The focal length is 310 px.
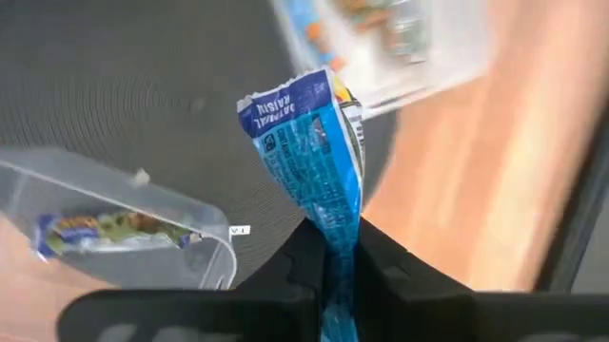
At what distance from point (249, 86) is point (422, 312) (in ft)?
0.82

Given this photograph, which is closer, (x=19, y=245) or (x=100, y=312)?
(x=100, y=312)

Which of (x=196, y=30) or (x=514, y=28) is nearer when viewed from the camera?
(x=196, y=30)

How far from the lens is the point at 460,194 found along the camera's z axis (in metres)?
0.33

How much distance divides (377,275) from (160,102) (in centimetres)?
25.2

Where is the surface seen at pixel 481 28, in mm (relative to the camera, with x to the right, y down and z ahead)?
(168, -133, 287)

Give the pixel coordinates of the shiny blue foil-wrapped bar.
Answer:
(319, 161)

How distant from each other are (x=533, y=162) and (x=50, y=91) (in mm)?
466

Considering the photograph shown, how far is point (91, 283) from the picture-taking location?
0.29 metres

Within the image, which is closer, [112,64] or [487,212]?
[112,64]

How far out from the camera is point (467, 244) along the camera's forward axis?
1.140ft

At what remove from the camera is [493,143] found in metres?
0.32

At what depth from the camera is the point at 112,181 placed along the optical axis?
260mm

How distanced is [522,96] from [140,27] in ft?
1.19

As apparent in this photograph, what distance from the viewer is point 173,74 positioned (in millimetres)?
254

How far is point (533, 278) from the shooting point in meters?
0.38

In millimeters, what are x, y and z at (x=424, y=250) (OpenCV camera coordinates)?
(134, 90, 340)

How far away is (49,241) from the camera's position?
0.873 ft
